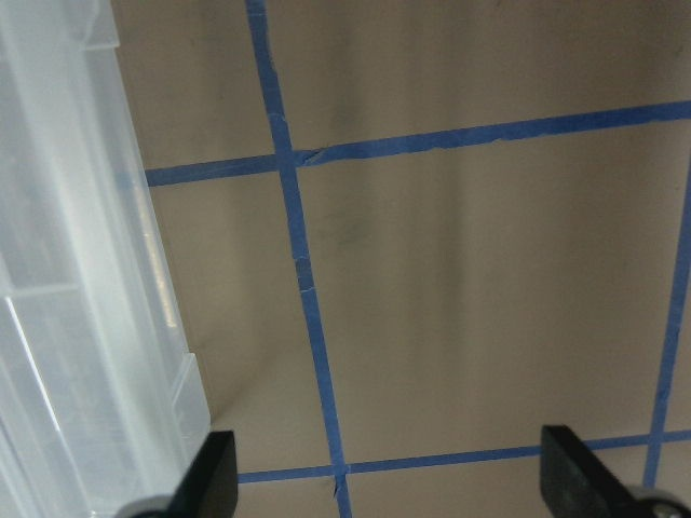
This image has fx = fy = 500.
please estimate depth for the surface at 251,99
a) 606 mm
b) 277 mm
b

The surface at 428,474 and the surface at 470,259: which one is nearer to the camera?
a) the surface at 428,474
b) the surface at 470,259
b

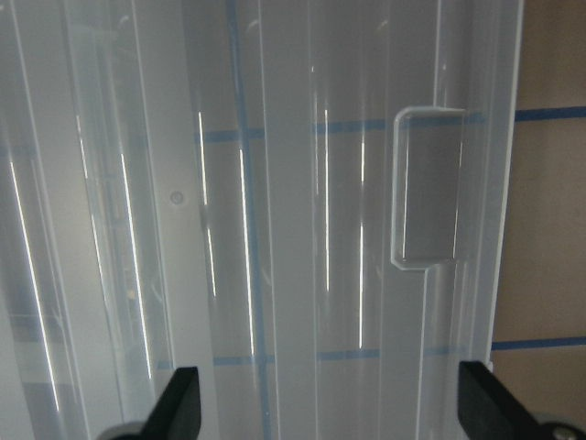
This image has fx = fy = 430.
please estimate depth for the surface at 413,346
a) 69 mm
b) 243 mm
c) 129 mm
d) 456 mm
d

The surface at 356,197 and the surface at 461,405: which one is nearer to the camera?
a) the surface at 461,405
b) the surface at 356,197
a

